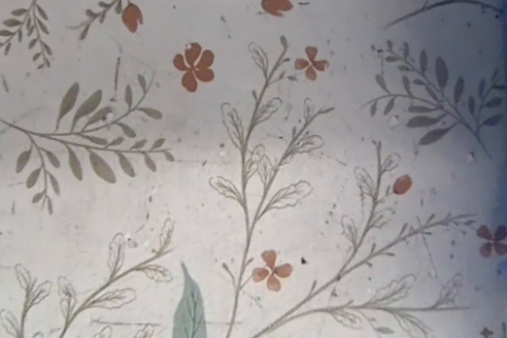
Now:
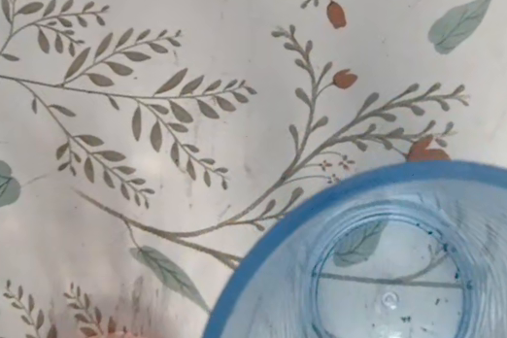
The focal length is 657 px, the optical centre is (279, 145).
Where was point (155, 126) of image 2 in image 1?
out of view
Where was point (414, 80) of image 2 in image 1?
out of view
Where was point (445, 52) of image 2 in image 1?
out of view
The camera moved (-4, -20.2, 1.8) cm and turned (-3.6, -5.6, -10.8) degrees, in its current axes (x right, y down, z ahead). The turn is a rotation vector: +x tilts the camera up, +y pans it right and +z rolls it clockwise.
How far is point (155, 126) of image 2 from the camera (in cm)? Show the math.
Match in image 1: out of view, so can't triangulate
Depth by eye ≈ 25.6 cm
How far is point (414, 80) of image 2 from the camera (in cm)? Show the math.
Match in image 1: out of view, so can't triangulate
Depth by eye ≈ 24.6 cm
